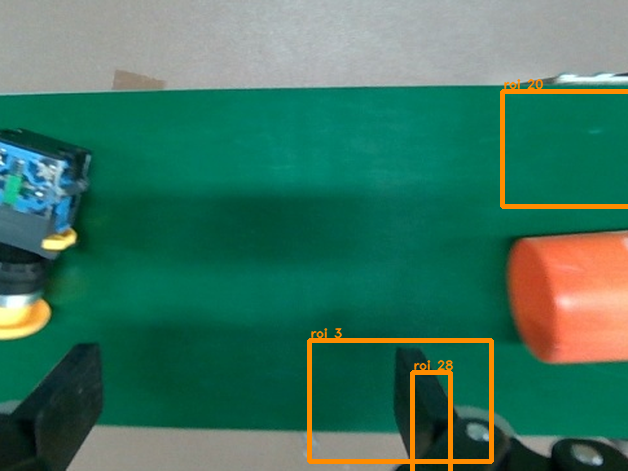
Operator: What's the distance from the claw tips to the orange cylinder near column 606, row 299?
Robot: 0.125 m.
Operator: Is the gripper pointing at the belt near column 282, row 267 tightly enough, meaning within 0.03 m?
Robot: yes
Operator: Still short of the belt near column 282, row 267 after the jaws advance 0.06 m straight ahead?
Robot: no
